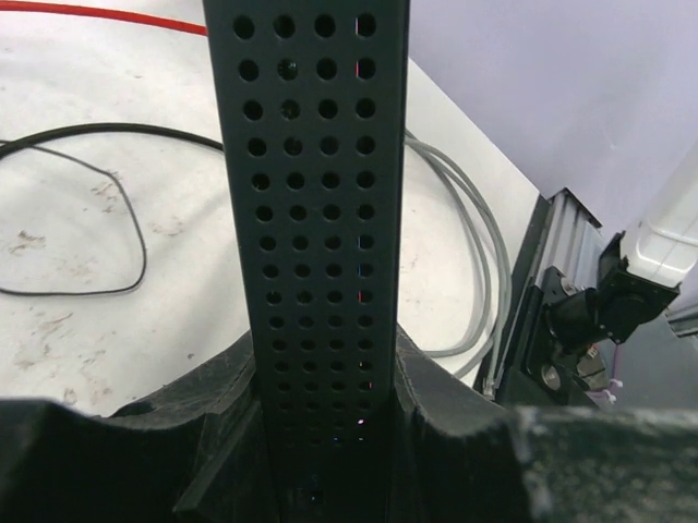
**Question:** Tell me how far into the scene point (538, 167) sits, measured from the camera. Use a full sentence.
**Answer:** Measured from the camera, point (538, 167) is 0.78 m away.

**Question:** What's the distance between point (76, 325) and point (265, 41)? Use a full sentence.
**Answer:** Measured point to point, point (76, 325) and point (265, 41) are 0.29 m apart.

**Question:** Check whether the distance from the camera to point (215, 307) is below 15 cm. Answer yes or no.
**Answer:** no

